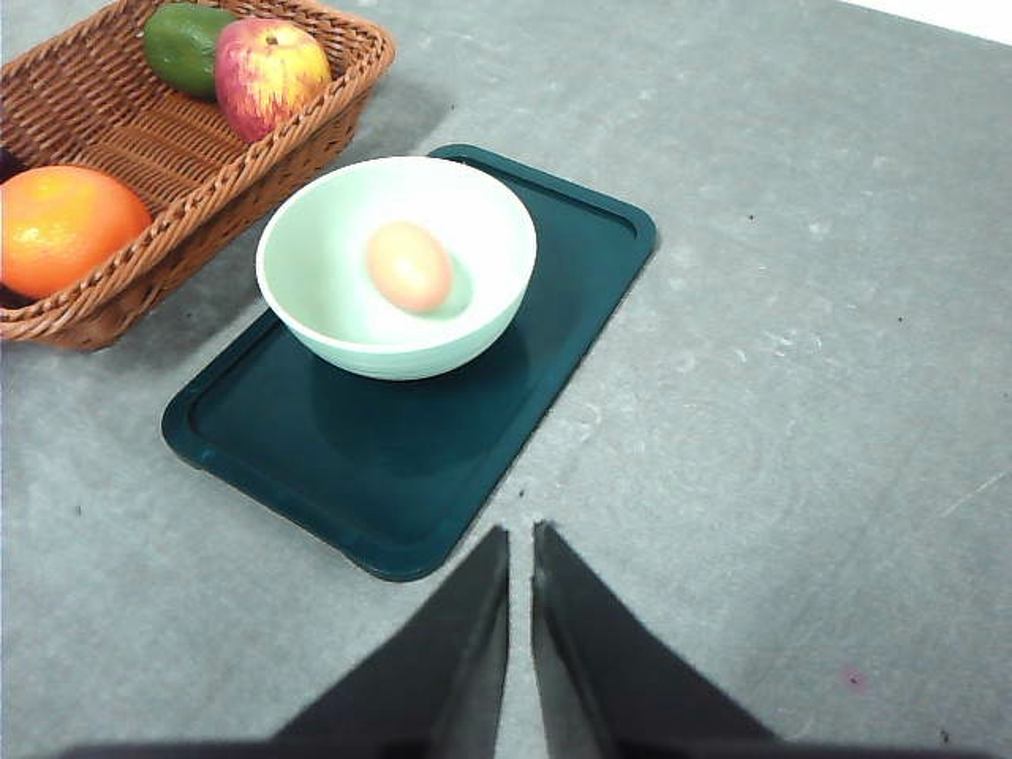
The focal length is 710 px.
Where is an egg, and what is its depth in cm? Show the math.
Pixel: (408, 264)
Endpoints: (373, 231), (443, 300)
Size in pixels = sqrt((443 - 373)^2 + (300 - 231)^2) = 98 px
True size: about 5.4 cm
Distance = focal length * true size / size in pixels = 710 * 5.4 / 98 = 39.1 cm
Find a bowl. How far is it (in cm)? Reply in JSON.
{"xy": [313, 280], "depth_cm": 36.8}
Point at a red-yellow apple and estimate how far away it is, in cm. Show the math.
Pixel: (272, 67)
Endpoints: (218, 100), (309, 35)
Size in pixels = sqrt((309 - 218)^2 + (100 - 35)^2) = 112 px
True size: about 6.7 cm
Distance = focal length * true size / size in pixels = 710 * 6.7 / 112 = 42.5 cm
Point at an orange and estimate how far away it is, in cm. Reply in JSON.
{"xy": [68, 214], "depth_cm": 35.5}
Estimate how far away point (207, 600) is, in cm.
31.1
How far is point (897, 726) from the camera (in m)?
0.283
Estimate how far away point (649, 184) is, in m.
0.469
